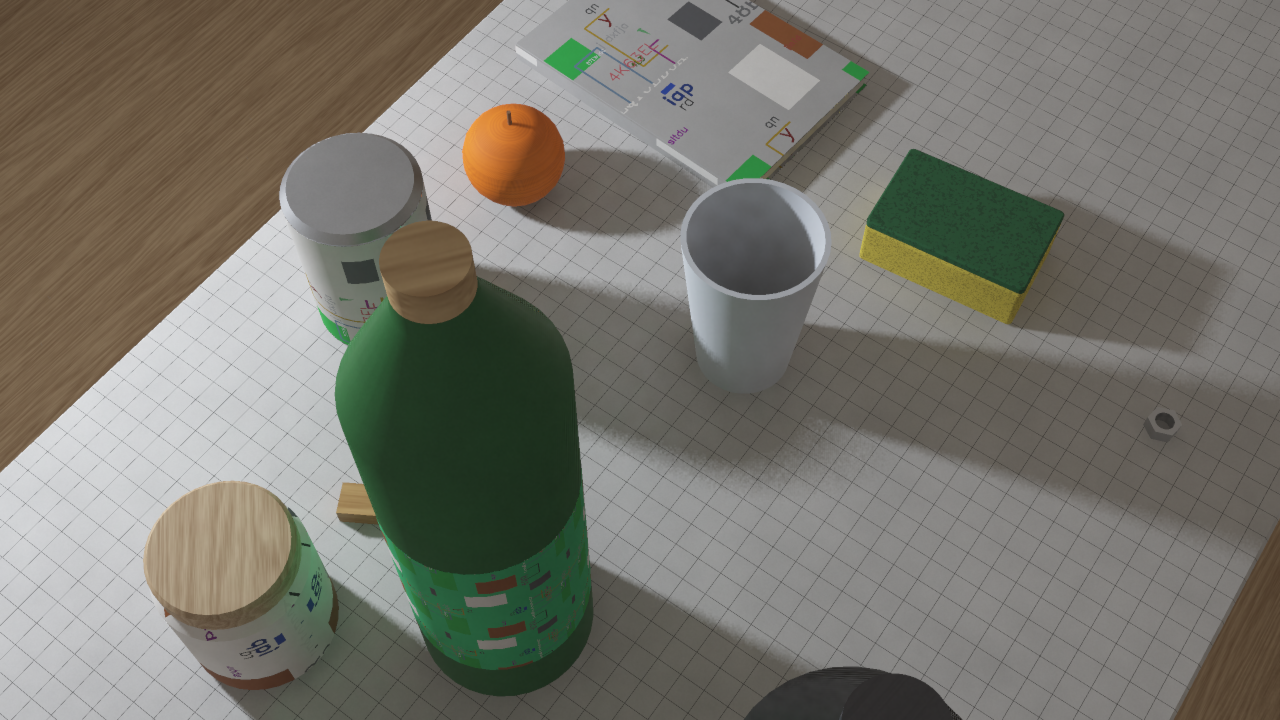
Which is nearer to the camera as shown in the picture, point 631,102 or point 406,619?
point 406,619

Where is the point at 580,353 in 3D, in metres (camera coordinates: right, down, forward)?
(-0.034, -0.004, 0.796)

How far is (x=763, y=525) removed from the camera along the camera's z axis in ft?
2.428

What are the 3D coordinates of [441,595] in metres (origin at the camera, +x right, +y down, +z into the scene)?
(-0.083, 0.099, 0.586)

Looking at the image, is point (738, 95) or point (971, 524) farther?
point (738, 95)

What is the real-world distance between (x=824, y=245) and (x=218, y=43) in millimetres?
1571

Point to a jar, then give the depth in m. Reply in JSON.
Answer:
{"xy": [241, 584], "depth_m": 0.623}

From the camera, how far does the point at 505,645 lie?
63.2 cm

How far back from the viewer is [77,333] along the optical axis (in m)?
1.783

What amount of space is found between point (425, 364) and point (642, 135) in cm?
43.4

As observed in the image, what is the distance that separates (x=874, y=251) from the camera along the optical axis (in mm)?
815

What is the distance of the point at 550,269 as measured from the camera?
32.53 inches

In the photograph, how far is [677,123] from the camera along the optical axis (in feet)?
2.847

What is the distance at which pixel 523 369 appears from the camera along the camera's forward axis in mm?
489

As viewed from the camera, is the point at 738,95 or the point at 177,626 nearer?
the point at 177,626

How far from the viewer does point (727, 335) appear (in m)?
0.722

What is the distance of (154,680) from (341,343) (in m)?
0.210

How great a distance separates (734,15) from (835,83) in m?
0.086

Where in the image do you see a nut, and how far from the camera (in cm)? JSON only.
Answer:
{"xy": [1165, 417], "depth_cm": 76.8}
